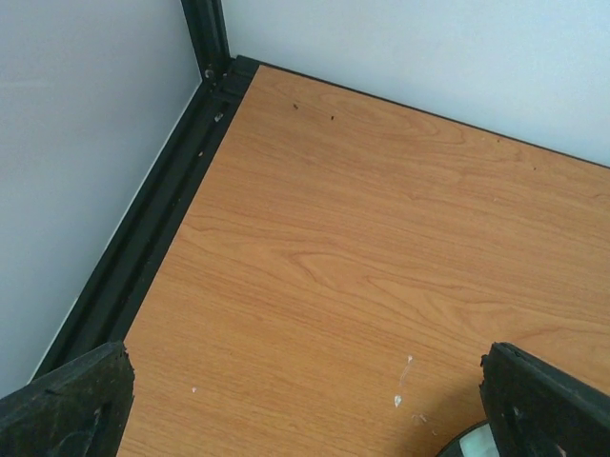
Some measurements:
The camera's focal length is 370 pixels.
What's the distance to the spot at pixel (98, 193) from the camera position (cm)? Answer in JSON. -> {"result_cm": 33.6}
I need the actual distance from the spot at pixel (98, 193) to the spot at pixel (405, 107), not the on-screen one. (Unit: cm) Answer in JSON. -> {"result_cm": 33.1}
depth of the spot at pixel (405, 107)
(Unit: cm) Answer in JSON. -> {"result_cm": 42.1}
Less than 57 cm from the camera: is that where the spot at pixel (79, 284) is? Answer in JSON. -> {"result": true}
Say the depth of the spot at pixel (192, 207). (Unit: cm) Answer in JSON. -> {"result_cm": 34.7}
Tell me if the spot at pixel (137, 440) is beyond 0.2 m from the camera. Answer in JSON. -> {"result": true}
